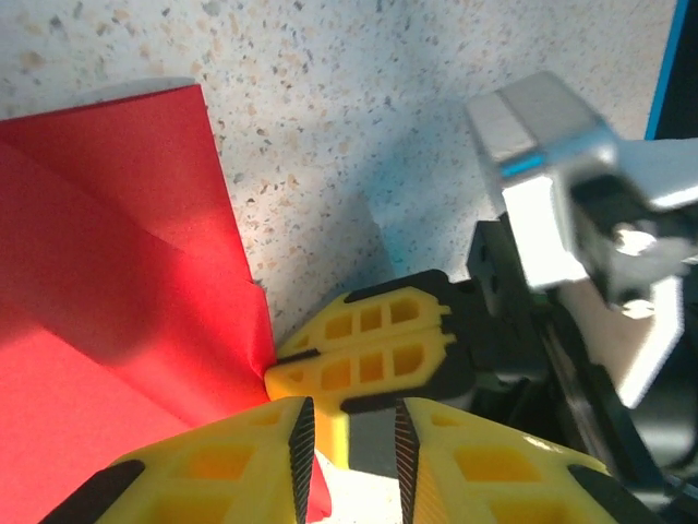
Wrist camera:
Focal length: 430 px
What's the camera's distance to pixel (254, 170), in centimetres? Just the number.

12.7

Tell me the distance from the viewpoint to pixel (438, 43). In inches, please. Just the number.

6.6

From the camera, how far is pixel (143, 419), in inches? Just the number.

4.8

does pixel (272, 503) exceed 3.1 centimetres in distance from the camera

yes

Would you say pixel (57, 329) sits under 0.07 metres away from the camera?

no

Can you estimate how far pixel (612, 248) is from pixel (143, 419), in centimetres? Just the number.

12.8

